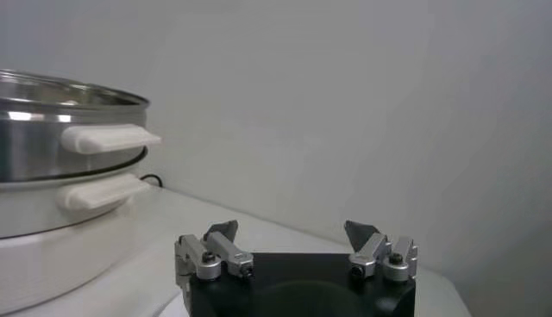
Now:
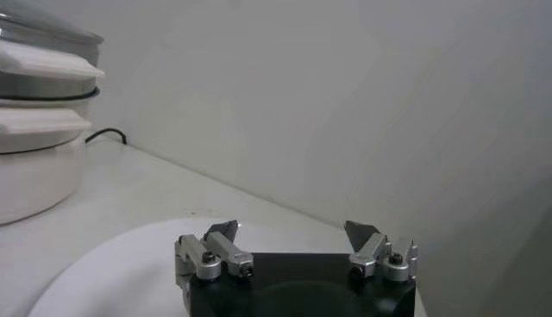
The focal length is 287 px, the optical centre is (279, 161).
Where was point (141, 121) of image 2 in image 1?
[176, 165]
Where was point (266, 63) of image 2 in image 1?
[294, 100]
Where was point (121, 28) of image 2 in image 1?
[151, 80]
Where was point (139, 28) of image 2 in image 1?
[168, 78]
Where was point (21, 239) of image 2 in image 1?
[94, 301]
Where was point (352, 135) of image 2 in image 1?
[385, 162]
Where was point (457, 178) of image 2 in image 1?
[498, 196]
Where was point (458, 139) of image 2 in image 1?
[494, 158]
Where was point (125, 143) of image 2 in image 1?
[161, 186]
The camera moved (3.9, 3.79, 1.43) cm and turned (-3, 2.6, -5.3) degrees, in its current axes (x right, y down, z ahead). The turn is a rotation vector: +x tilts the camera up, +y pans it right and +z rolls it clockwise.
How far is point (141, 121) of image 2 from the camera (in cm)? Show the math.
Same point in image 1: (176, 165)
Lens distortion: small
Without the rotation = (176, 165) rotated by (3, -2.6, 5.3) degrees = (162, 140)
Shift in x = 162 - 141 = 21 px
Pixels from centre = 162 - 279 = -117 px
Depth = (focal length * move right - pixels from centre * move ahead) / shift = (287 * 3.9 - (-117) * 1.43) / 21 = (1119.3 - (-167.31)) / 21 = 1286.61 / 21 = 61.3 cm
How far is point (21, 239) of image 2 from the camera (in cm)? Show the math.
Same point in image 1: (94, 301)
Lens distortion: small
Without the rotation = (94, 301) rotated by (3, -2.6, 5.3) degrees = (68, 269)
Shift in x = 68 - 21 = 47 px
Pixels from centre = 68 - 279 = -211 px
Depth = (focal length * move right - pixels from centre * move ahead) / shift = (287 * 3.9 - (-211) * 1.43) / 47 = (1119.3 - (-301.73)) / 47 = 1421.03 / 47 = 30.2 cm
